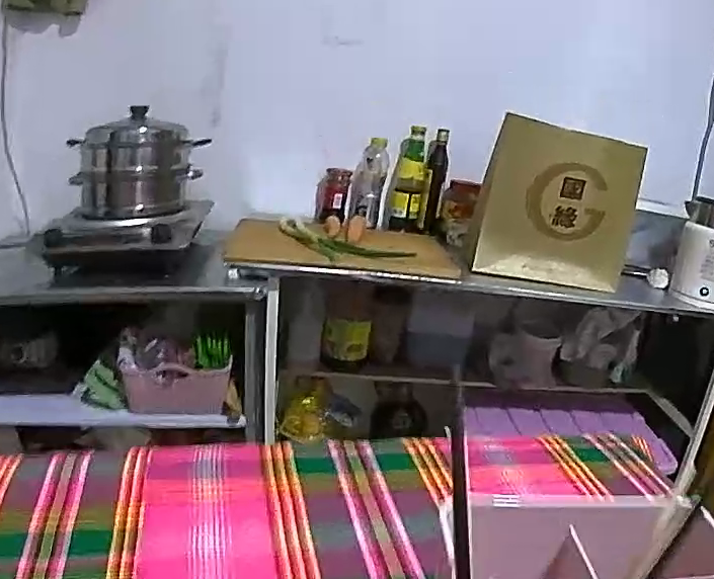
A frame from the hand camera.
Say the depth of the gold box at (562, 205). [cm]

around 111.9 centimetres

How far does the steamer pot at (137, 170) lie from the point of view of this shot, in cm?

around 117.1 centimetres

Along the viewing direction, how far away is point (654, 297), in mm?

around 1217 millimetres

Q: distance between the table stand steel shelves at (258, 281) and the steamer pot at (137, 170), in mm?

around 356 millimetres

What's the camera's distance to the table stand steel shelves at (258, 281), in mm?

around 1105 millimetres

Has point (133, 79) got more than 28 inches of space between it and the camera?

yes

